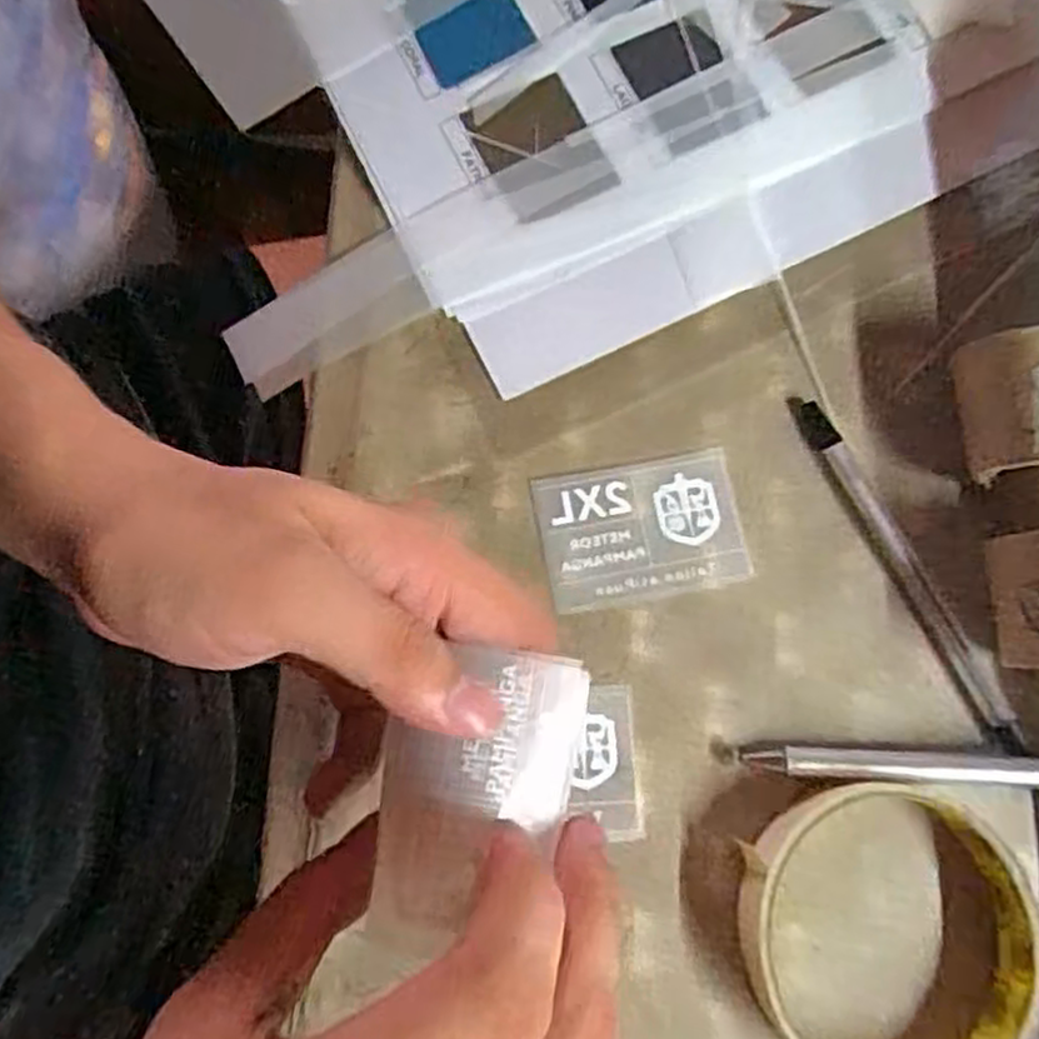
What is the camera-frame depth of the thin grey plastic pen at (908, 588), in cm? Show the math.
Edge pixels: (798, 397), (1019, 755)
Physical size across the line of sight ≈ 13.7 cm
Size in the image = √((1019 − 798)² + (755 − 397)²) = 421 px
Focal length ≈ 890 px
Distance = focal length × physical size / size in the image = 890 × 13.7 / 421 = 29.0 cm
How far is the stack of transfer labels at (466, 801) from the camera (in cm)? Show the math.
Edge pixels: (476, 647), (433, 955)
Physical size across the line of sight ≈ 7.0 cm
Size in the image = √((476 − 433)² + (955 − 647)²) = 311 px
Distance = focal length × physical size / size in the image = 890 × 7.0 / 311 = 20.0 cm
